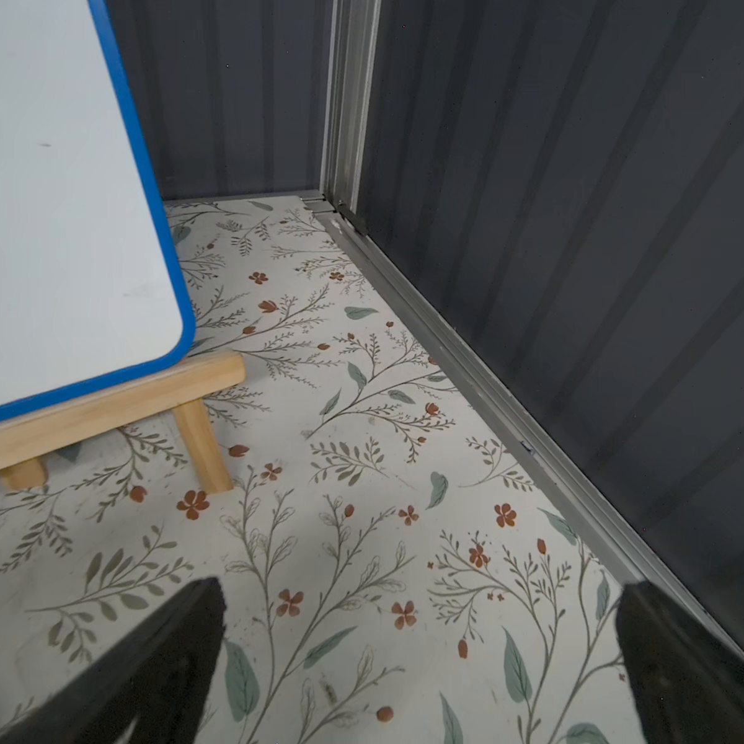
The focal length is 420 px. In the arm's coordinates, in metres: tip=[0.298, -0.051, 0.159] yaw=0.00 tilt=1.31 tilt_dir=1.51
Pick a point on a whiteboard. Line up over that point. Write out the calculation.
Whiteboard: at (19, 301)
Where the gripper would land: (355, 733)
Offset right in the image: about -0.157 m
Offset up in the image: about 0.097 m
Image right, in the arm's axes = (cos(yaw), sin(yaw)) = (cos(0.00), sin(0.00)) = (1.000, 0.000)
Image up, in the arm's axes = (-sin(yaw), cos(yaw)) = (0.000, 1.000)
Move = offset right * image right + offset up * image up = -0.157 * (1.000, 0.000) + 0.097 * (0.000, 1.000) = (-0.157, 0.097) m
New position = tip + move = (0.298, -0.051) + (-0.157, 0.097) = (0.141, 0.046) m
Length of the move = sqrt((-0.157)^2 + 0.097^2) = 0.185 m
Lined up before moving (within 0.02 m)? 0.185 >= 0.02, so no
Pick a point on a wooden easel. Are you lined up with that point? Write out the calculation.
Wooden easel: at (7, 453)
Where the gripper would land: (355, 733)
Offset right in the image: about -0.151 m
Offset up in the image: about 0.060 m
Image right, in the arm's axes = (cos(yaw), sin(yaw)) = (cos(0.00), sin(0.00)) = (1.000, 0.000)
Image up, in the arm's axes = (-sin(yaw), cos(yaw)) = (0.000, 1.000)
Move = offset right * image right + offset up * image up = -0.151 * (1.000, 0.000) + 0.060 * (0.000, 1.000) = (-0.151, 0.060) m
New position = tip + move = (0.298, -0.051) + (-0.151, 0.060) = (0.147, 0.009) m
Length of the move = sqrt((-0.151)^2 + 0.060^2) = 0.162 m
Lined up (within 0.02 m)? 0.162 >= 0.02, so no
